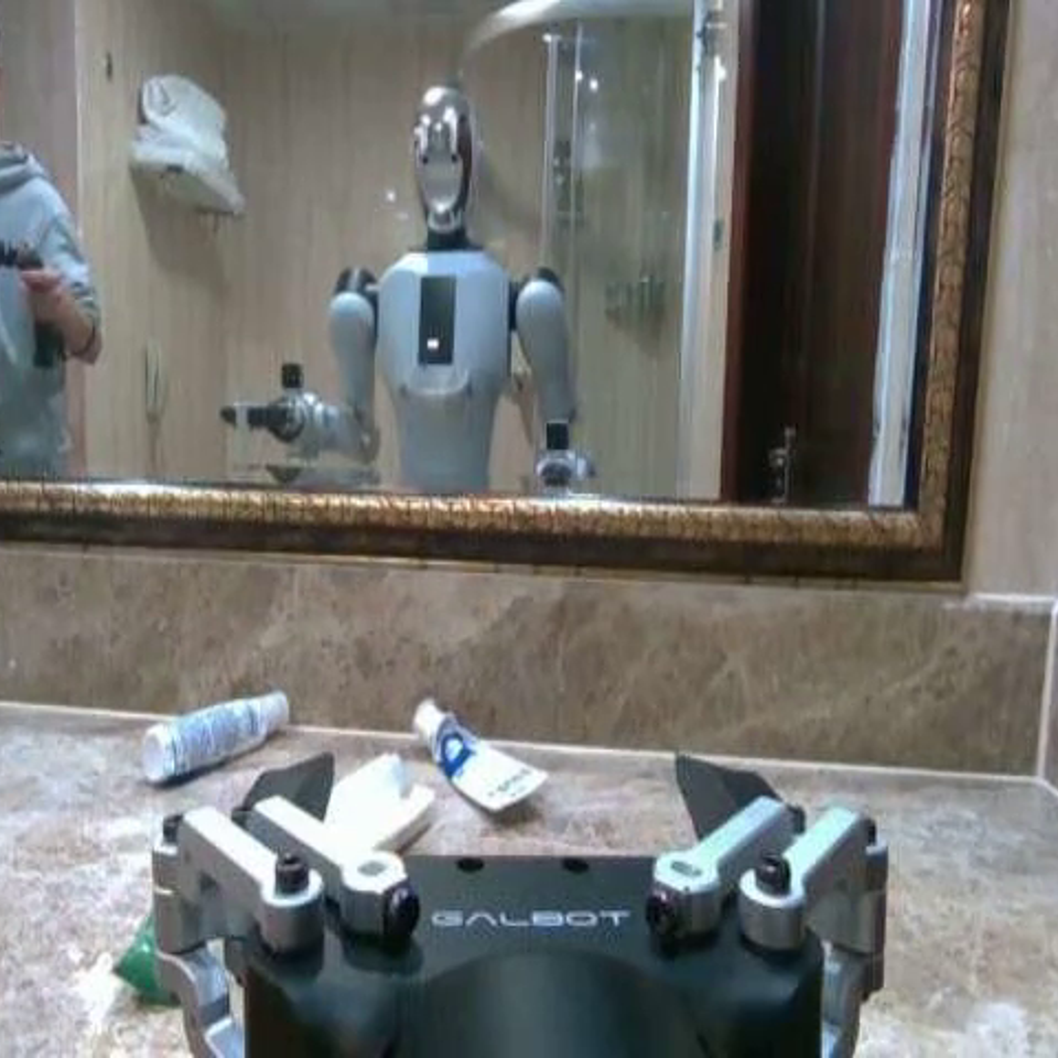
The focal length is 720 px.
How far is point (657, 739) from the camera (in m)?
0.670
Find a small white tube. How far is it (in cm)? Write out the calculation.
Location: (494, 781)
Endpoints: (454, 787), (484, 741)
Span in the image = sqrt((484 - 454)^2 + (787 - 741)^2) = 55 px
Physical span: about 4.5 cm
Distance from the camera = focal length * physical span / span in the image = 720 * 4.5 / 55 = 58.9 cm
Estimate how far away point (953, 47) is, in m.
0.596
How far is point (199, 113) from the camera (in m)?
2.195
